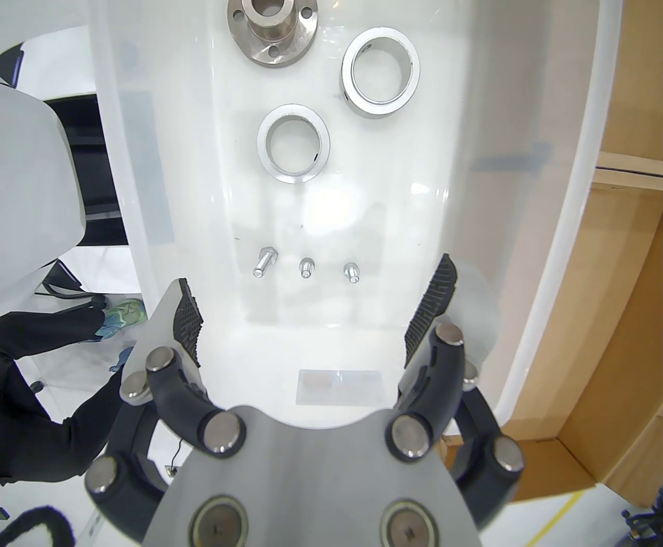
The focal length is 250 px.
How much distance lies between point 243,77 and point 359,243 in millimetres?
141

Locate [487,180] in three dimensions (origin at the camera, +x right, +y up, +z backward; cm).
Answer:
(10.2, 5.1, -14.6)

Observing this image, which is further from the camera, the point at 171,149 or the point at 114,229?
the point at 114,229

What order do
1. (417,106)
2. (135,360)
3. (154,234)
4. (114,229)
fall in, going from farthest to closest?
(114,229) → (417,106) → (154,234) → (135,360)

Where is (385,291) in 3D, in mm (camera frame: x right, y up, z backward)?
(57, -24, -218)

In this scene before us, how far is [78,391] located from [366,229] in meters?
1.754

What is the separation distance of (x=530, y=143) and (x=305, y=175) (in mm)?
128

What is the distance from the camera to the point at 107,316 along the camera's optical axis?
93.3cm

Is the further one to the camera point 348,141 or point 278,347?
point 278,347

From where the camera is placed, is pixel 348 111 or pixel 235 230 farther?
pixel 235 230

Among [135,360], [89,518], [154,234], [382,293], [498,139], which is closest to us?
[135,360]

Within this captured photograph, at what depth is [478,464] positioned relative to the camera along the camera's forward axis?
6.3cm

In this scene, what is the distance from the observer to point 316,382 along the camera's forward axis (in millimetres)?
176

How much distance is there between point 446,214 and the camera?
0.190 m

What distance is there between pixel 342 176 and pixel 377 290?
0.327 ft

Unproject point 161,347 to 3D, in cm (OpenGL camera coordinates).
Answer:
(-5.2, -2.7, -8.1)

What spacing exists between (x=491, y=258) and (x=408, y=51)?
0.137 metres

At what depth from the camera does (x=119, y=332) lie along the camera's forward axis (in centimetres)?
105.7

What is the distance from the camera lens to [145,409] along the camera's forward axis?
7.4cm

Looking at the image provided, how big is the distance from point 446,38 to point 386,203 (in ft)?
0.370

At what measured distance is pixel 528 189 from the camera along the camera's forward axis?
0.387 feet

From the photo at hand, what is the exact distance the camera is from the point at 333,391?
0.169m

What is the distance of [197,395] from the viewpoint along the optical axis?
70 mm
